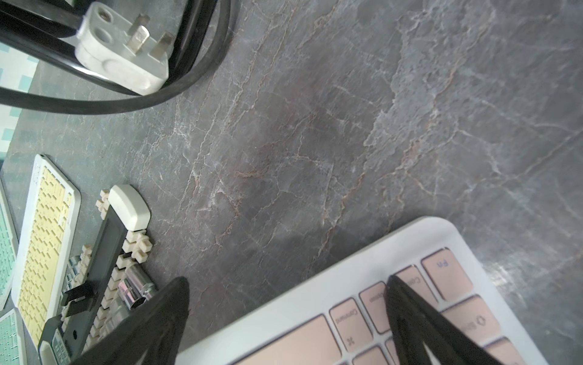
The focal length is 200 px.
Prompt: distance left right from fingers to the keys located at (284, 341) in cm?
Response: left 0.2

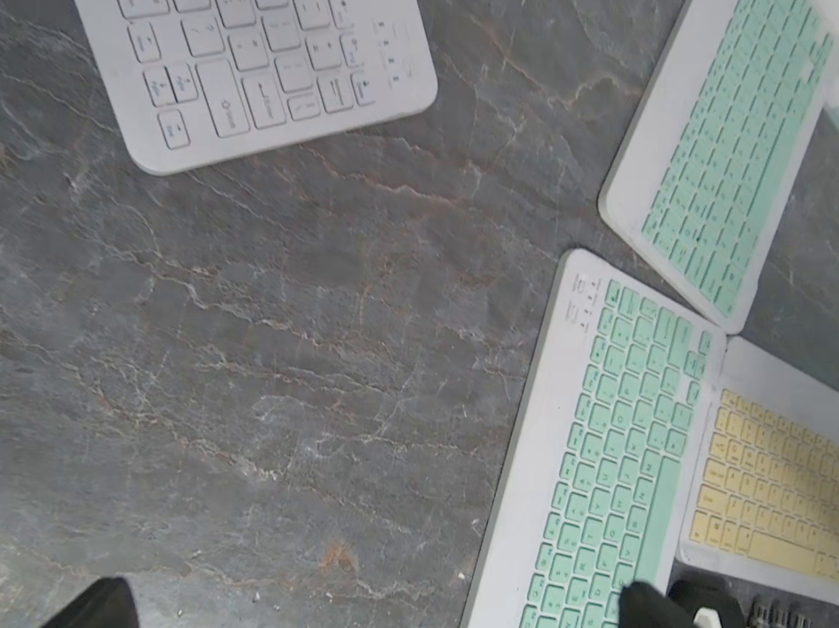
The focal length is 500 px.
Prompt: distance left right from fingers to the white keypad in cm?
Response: left 5.4

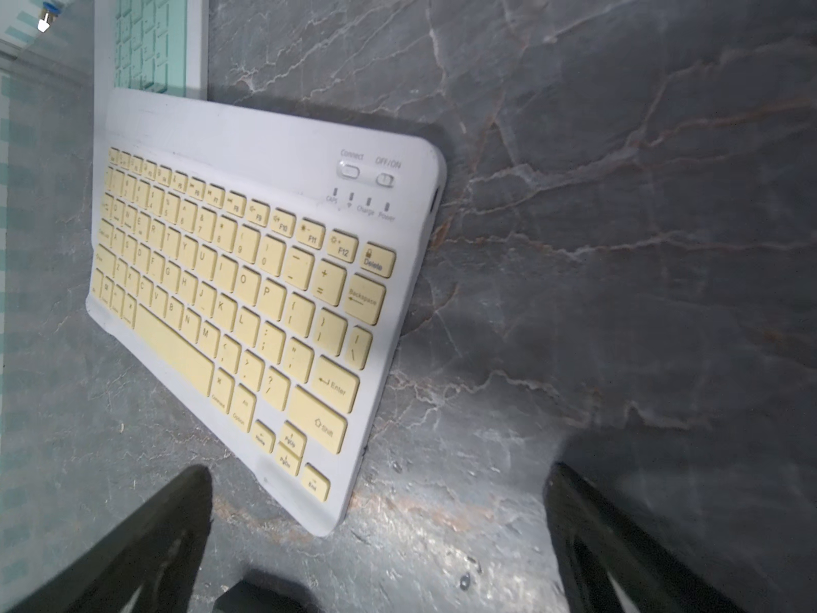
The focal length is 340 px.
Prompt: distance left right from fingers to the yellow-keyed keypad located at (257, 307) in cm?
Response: left 6.0

